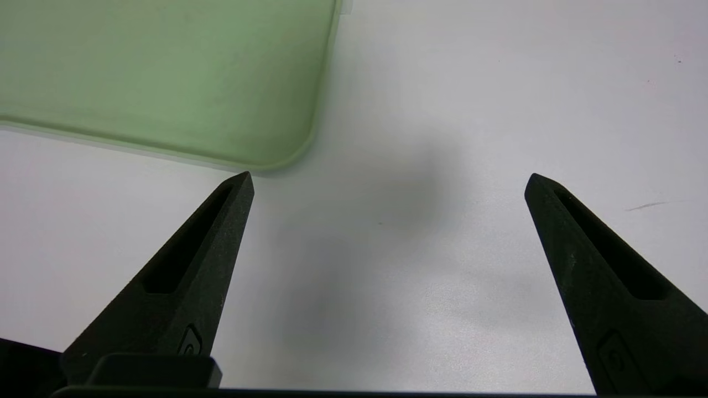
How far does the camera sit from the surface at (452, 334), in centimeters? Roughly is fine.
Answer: 22cm.
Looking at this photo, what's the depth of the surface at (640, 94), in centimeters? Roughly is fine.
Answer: 21cm.
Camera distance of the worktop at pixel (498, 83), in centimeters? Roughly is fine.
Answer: 22cm.
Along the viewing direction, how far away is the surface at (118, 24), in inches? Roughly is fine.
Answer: 10in.
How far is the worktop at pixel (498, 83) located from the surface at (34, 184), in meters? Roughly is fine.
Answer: 0.31m.
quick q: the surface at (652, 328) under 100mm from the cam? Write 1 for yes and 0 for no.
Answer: 1
